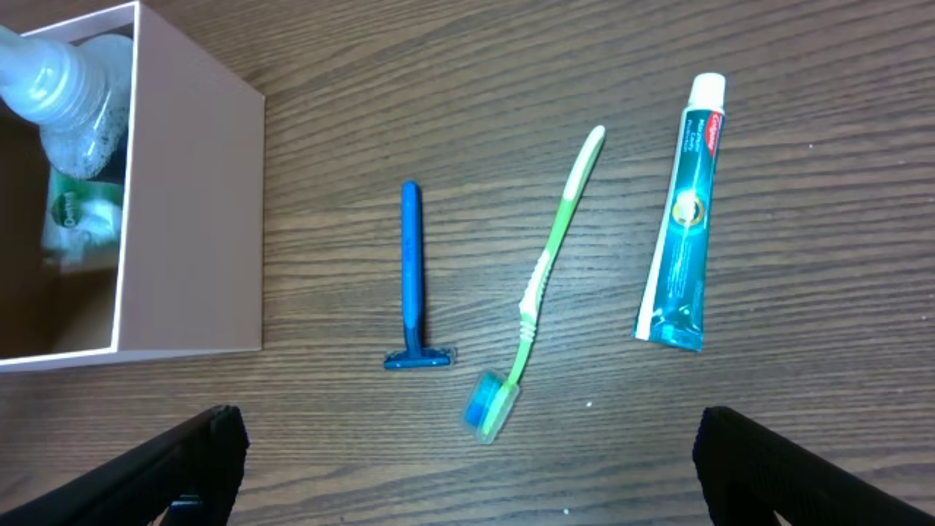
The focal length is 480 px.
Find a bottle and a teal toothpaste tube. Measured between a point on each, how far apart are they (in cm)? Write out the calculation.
Bottle: pixel (63, 81), depth: about 22.3 cm
Teal toothpaste tube: pixel (669, 316), depth: about 24.2 cm
Gap in the image plane: about 31.6 cm
Depth gap = 24.2 - 22.3 = 1.9 cm
Distance = sqrt(gap in the image plane^2 + depth gap^2) = sqrt(31.6^2 + 1.9^2) = 31.7 cm
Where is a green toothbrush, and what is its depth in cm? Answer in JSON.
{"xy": [494, 393], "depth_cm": 25.7}
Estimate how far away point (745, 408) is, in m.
0.237
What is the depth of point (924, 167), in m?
0.236
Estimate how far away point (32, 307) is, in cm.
34.5
